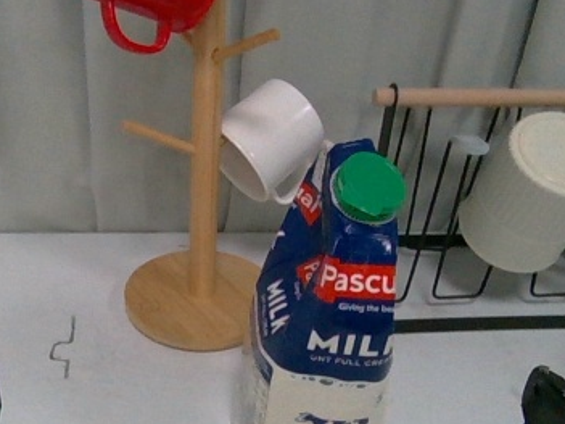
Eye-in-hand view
(1) If the robot picked up the green cap at [371, 192] and set it down at the white mug at [274, 136], would the object move farther from the camera or closer to the camera?
a: farther b: closer
Solution: a: farther
(2) Determine whether the wooden mug tree at [187, 297] is down or up from the green cap at [371, 192] in the image.
a: down b: up
Solution: a: down
(3) If the robot picked up the wooden mug tree at [187, 297], which horizontal direction would it need to carry it to reach the green cap at [371, 192]?
a: right b: left
Solution: a: right
